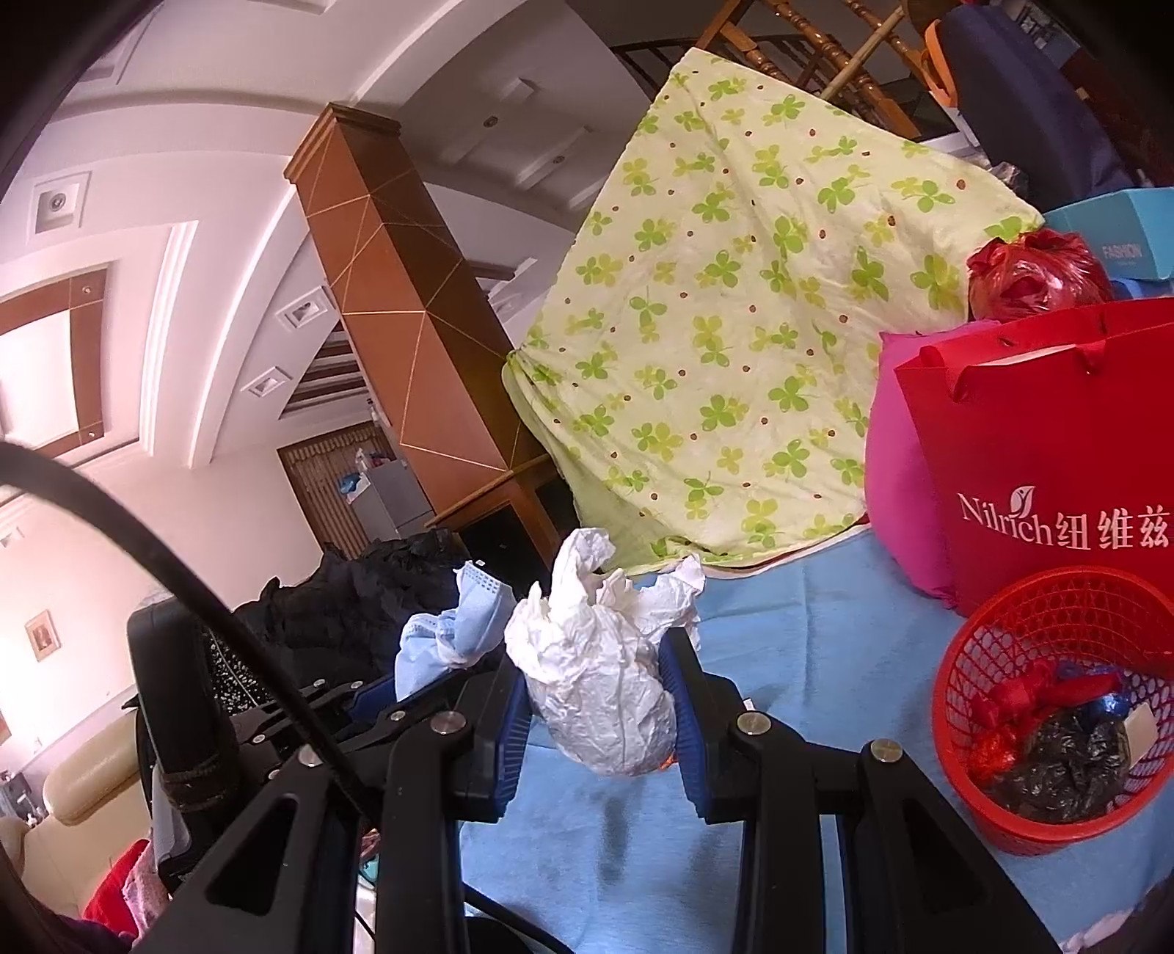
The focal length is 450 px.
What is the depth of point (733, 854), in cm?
33.2
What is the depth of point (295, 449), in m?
3.781
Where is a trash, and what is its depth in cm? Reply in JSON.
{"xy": [585, 647], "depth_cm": 10.6}
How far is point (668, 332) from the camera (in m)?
1.154
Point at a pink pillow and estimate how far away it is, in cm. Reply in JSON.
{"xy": [899, 488], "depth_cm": 53.2}
